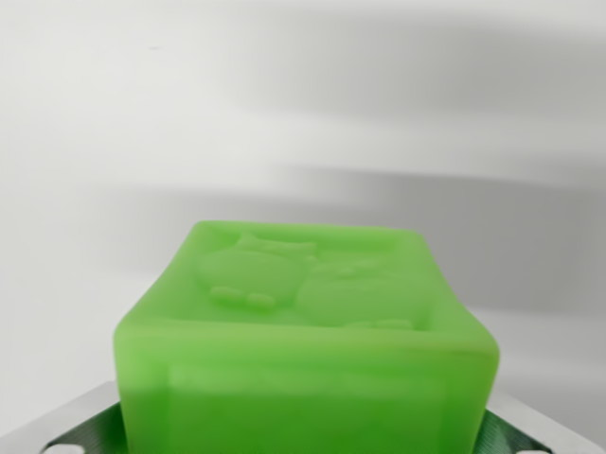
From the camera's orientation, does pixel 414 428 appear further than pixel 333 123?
No

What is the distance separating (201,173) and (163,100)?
32mm

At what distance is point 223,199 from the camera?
202 millimetres

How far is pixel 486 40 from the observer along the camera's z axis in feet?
0.600

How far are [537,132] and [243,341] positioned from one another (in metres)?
0.168

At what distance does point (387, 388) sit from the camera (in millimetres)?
73

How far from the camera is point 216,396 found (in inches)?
2.93

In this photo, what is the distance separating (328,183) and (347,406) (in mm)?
133

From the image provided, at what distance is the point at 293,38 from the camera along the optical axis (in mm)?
183

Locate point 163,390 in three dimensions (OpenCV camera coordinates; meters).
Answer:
(-0.023, 0.025, 0.074)

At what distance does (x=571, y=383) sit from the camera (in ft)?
0.742

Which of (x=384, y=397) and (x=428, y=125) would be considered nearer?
(x=384, y=397)

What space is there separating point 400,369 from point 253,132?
14.1 centimetres

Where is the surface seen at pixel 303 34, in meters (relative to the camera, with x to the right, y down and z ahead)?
(-0.003, -0.074, 0.183)

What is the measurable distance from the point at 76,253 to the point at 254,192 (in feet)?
0.271

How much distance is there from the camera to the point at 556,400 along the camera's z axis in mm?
229

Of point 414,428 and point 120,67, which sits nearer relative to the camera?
point 414,428

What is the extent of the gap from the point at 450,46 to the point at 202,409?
16.2cm

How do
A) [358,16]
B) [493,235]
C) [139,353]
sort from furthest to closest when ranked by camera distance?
[493,235] → [358,16] → [139,353]

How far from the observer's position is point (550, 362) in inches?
8.78

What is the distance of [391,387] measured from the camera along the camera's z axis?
0.240 ft

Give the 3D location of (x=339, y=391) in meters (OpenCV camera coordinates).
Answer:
(0.004, 0.025, 0.073)

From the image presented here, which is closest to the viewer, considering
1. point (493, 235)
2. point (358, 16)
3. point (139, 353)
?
point (139, 353)
